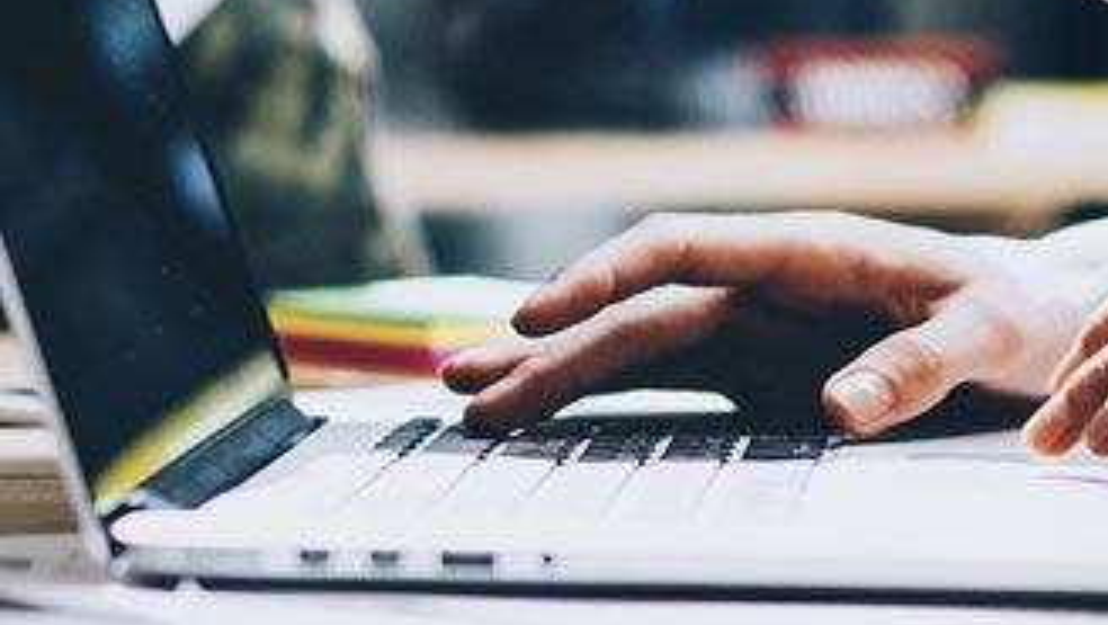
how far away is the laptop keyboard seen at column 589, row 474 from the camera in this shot 642 mm
